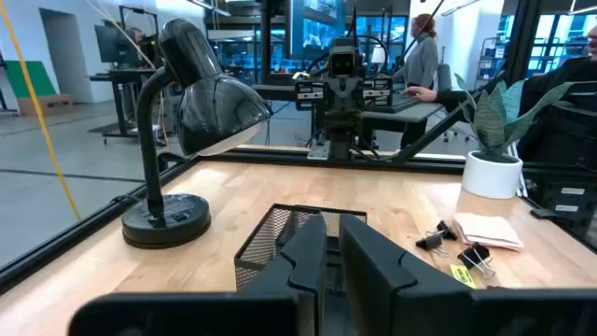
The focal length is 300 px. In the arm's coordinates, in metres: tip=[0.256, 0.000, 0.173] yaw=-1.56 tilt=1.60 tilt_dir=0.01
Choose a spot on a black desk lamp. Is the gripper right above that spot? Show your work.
Black desk lamp: pixel (222, 113)
Spot straight below the gripper: below the image
Gap right in the image ≈ -0.100 m
Gap up in the image ≈ 0.250 m
Image right, in the arm's axes = (cos(yaw), sin(yaw)) = (cos(-1.56), sin(-1.56)) = (0.011, -1.000)
Image up, in the arm's axes = (-sin(yaw), cos(yaw)) = (1.000, 0.011)
Move = gap right · image right + gap up · image up = -0.100 · (0.011, -1.000) + 0.250 · (1.000, 0.011) = (0.249, 0.103) m
Target = tip + move = (0.256, 0.000) + (0.249, 0.103) = (0.505, 0.103) m
Distance to move = √(0.249² + 0.103²) = 0.269 m
Lined up (within 0.02 m)? 0.269 ≥ 0.02, so no
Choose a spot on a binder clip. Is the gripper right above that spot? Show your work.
Binder clip: pixel (473, 256)
Spot straight below the gripper: below the image
Gap right in the image ≈ 0.217 m
Gap up in the image ≈ 0.236 m
Image right, in the arm's axes = (cos(yaw), sin(yaw)) = (cos(-1.56), sin(-1.56)) = (0.011, -1.000)
Image up, in the arm's axes = (-sin(yaw), cos(yaw)) = (1.000, 0.011)
Move = gap right · image right + gap up · image up = 0.217 · (0.011, -1.000) + 0.236 · (1.000, 0.011) = (0.238, -0.214) m
Target = tip + move = (0.256, 0.000) + (0.238, -0.214) = (0.494, -0.214) m
Distance to move = √(0.238² + (-0.214)²) = 0.320 m
Lined up (within 0.02 m)? 0.320 ≥ 0.02, so no
